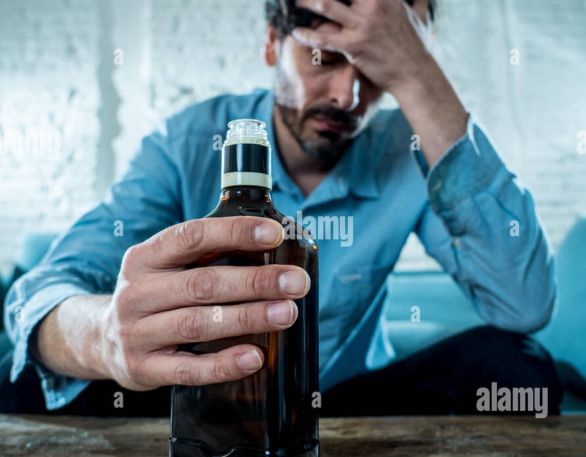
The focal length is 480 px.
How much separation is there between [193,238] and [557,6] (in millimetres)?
2527

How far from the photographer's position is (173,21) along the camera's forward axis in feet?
7.67

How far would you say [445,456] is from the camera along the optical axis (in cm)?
49

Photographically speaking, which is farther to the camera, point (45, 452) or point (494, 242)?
point (494, 242)

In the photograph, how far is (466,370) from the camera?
796 millimetres

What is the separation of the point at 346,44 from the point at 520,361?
0.62m

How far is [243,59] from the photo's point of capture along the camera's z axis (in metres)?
2.30

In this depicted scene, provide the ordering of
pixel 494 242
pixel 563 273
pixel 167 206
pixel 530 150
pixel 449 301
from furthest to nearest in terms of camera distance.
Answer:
pixel 530 150 → pixel 449 301 → pixel 563 273 → pixel 167 206 → pixel 494 242

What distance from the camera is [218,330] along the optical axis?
1.16 feet

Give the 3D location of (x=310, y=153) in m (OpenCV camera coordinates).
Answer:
(0.04, -0.16, 1.04)

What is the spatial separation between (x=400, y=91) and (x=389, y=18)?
126mm

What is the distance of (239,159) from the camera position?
368 millimetres

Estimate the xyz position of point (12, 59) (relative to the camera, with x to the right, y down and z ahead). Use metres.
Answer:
(-1.28, -0.77, 2.35)

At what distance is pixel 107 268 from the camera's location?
86 cm

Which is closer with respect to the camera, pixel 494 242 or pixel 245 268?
pixel 245 268

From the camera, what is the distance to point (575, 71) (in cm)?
222

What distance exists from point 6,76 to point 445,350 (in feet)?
7.71

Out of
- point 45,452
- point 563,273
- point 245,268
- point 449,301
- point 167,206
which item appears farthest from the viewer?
point 449,301

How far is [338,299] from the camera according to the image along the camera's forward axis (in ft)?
3.34

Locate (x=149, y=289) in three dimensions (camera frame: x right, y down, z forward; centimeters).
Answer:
(-12, 5, 41)

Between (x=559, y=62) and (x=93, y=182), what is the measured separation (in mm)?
2228

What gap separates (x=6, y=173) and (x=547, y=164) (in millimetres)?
2477

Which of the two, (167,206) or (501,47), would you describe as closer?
(167,206)
